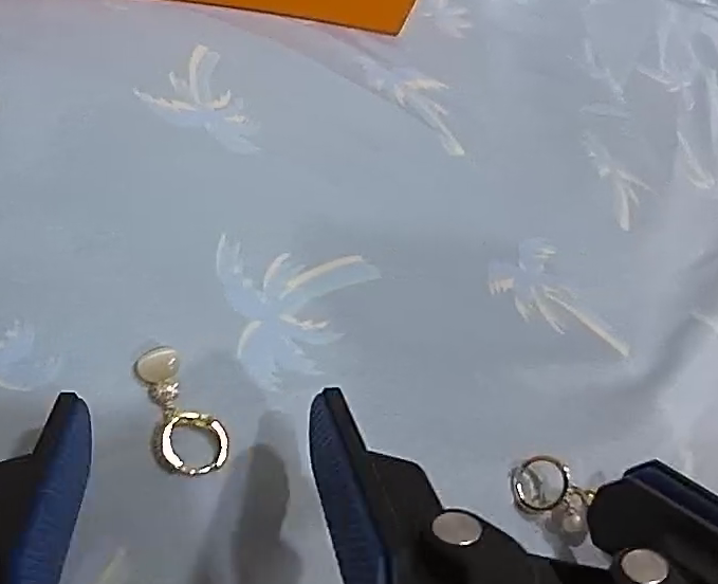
how far away is the spot at pixel x=208, y=48 from the camera in this shot
(in inches) Round it. Say it as you would aloud.
nine inches

Estimate the camera's range to the spot at pixel x=381, y=254. (in inches) Round it. Say it as you would aloud.
seven inches

I'd like the distance from the camera to the spot at pixel x=475, y=233. (in inches) Round it. Say it as you would aloud.
eight inches

